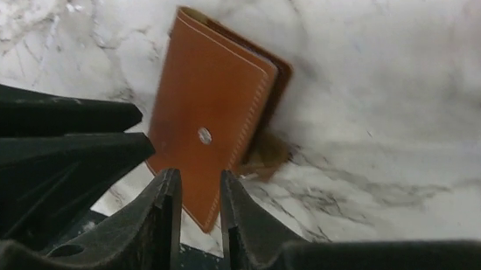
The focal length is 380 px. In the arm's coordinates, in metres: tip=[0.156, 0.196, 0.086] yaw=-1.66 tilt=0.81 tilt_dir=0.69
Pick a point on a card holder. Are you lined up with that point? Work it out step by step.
Card holder: at (225, 79)
Spot straight below the gripper: (285, 127)
Offset right in the image ≈ -0.021 m
Offset up in the image ≈ 0.028 m
Image right, in the arm's axes = (cos(yaw), sin(yaw)) = (cos(-1.66), sin(-1.66)) = (-0.089, -0.996)
Image up, in the arm's axes = (-sin(yaw), cos(yaw)) = (0.996, -0.089)
Move = offset right * image right + offset up * image up = -0.021 * (-0.089, -0.996) + 0.028 * (0.996, -0.089) = (0.030, 0.018) m
Target = tip + move = (0.156, 0.196) + (0.030, 0.018) = (0.186, 0.214) m
Distance to move = sqrt(0.030^2 + 0.018^2) = 0.035 m
Lined up (within 0.02 m)? 0.035 >= 0.02, so no
